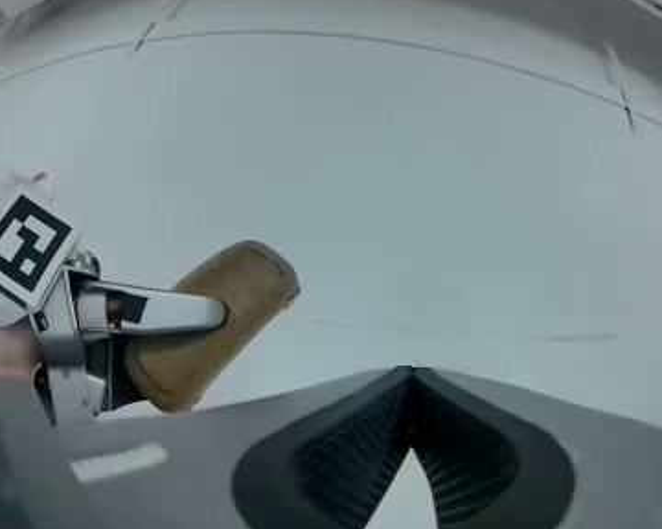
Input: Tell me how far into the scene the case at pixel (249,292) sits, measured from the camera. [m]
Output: 0.24
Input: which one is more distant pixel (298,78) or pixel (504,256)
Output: pixel (298,78)
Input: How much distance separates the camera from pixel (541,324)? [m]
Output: 0.65
